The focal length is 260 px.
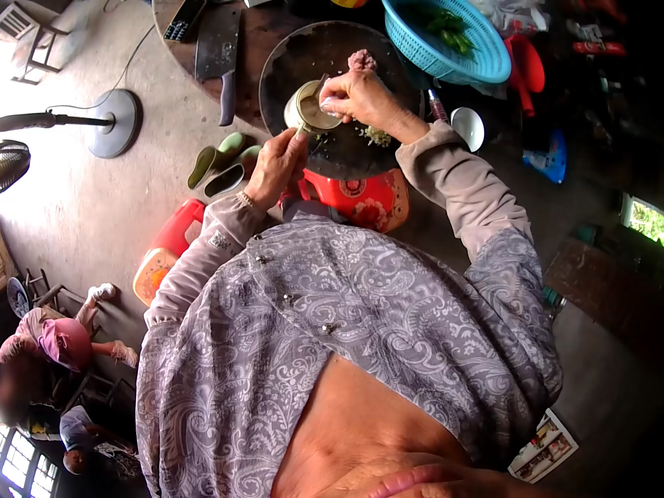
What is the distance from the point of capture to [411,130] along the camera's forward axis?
0.28m

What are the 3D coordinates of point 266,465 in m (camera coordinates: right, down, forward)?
(-0.039, 0.144, 0.120)

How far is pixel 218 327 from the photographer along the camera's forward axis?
20.2cm

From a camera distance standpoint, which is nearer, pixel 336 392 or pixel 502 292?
pixel 336 392

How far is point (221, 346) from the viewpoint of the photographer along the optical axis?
191 mm

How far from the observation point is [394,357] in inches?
7.12

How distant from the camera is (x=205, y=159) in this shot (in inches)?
33.52

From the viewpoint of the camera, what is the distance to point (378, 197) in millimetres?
878

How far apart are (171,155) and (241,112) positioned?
816 millimetres

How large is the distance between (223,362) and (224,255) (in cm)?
17.5

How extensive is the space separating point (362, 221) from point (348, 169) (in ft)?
1.22

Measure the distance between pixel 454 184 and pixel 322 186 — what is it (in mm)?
632

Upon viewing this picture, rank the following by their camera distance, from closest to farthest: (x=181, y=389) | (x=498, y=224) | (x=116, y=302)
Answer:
1. (x=181, y=389)
2. (x=498, y=224)
3. (x=116, y=302)

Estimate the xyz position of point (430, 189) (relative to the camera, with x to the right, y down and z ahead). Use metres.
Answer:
(0.146, -0.085, 0.350)

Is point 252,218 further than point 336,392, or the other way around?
point 252,218

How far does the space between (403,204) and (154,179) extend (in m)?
1.16

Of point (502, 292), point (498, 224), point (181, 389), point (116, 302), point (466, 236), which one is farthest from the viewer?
point (116, 302)

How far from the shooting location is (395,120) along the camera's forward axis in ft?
0.92

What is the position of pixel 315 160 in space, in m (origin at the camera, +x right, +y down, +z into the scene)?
(-0.033, -0.183, 0.509)

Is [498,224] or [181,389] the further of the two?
[498,224]

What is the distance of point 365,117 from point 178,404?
36.4cm

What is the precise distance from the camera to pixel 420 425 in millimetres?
133

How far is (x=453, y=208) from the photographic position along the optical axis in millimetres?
330
